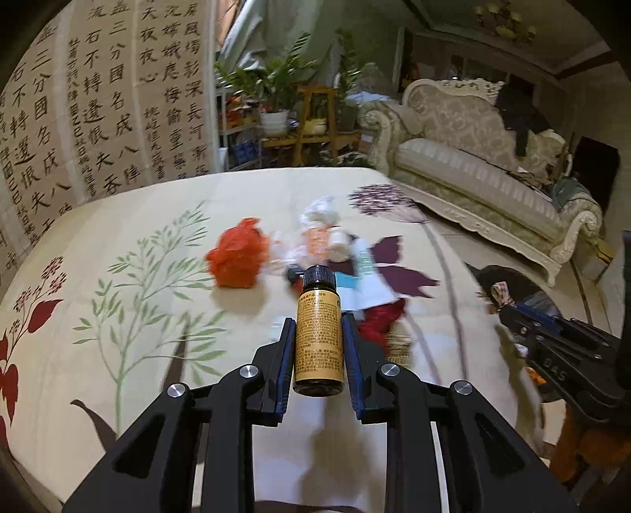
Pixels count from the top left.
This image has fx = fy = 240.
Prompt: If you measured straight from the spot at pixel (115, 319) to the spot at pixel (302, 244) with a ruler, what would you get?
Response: 8.1 in

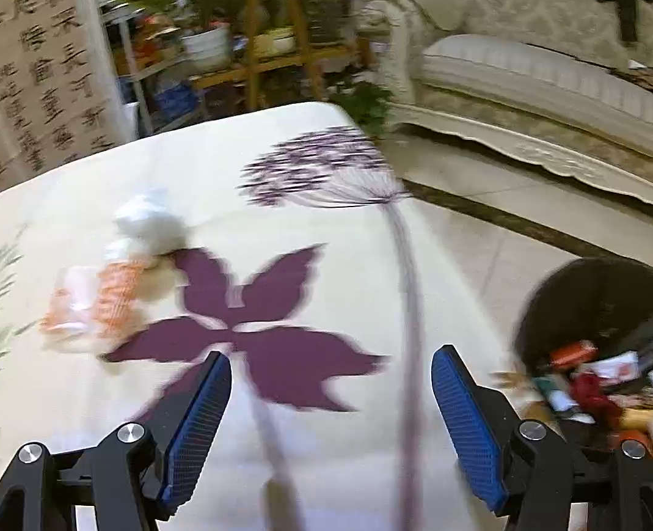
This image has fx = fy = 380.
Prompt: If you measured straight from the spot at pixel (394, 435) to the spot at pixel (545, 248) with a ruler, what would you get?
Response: 45.9 in

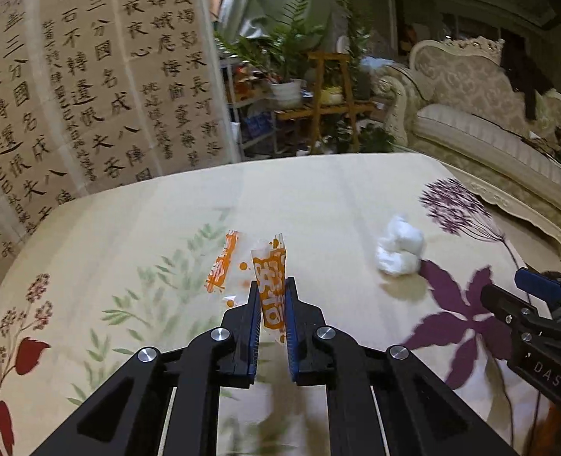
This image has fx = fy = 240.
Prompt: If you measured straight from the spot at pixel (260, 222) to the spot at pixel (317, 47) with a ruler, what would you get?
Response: 60.3 in

